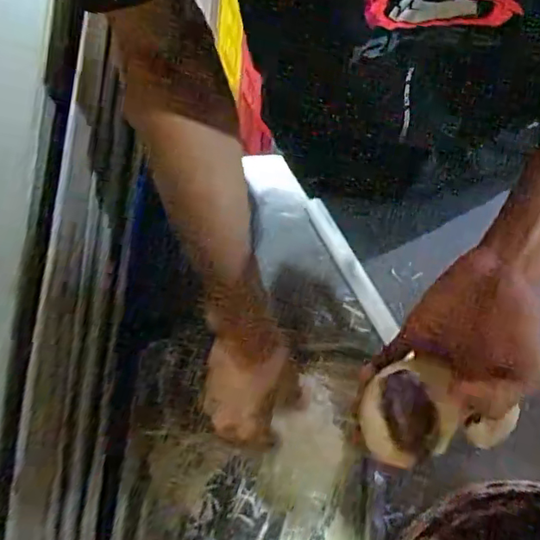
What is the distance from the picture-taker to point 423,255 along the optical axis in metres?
0.564

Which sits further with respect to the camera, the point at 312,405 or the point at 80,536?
the point at 312,405

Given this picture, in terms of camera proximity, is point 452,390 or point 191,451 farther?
point 191,451

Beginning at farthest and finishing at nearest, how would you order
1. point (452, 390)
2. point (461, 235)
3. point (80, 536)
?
point (461, 235) → point (80, 536) → point (452, 390)

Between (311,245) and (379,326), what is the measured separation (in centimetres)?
11.7

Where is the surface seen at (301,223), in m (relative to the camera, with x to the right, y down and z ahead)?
(0.042, -0.054, 0.605)

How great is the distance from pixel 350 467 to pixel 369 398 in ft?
0.718

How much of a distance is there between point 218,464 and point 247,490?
0.038 metres

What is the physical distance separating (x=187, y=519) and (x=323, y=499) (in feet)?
0.435

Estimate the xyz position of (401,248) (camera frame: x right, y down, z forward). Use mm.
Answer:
(149, -25, 574)

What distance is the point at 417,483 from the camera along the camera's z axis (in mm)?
498

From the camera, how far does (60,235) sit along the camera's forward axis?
1.336 feet

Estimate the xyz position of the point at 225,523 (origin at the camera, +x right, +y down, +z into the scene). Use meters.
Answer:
(-0.032, 0.238, 0.567)

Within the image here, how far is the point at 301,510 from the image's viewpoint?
547 mm

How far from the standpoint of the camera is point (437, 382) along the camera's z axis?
1.085 feet

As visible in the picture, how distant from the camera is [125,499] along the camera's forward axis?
573mm

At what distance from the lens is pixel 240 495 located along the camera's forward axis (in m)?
0.568

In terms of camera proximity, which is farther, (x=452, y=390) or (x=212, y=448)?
(x=212, y=448)

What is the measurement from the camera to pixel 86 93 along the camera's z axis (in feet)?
1.382

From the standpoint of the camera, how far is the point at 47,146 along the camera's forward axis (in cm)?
41.1

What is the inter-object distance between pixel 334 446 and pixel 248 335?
163 mm

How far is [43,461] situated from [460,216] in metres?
0.422

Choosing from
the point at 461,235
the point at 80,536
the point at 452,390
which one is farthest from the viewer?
the point at 461,235
